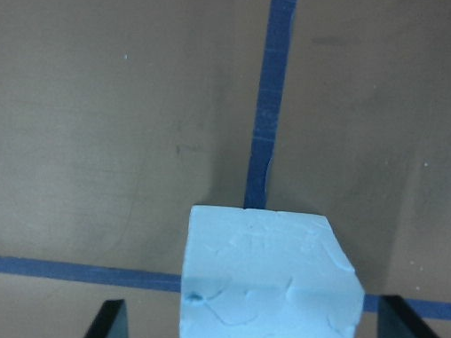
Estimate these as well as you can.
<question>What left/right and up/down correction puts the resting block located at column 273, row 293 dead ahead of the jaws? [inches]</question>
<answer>Right: 0.2 inches, up: 0.7 inches.</answer>
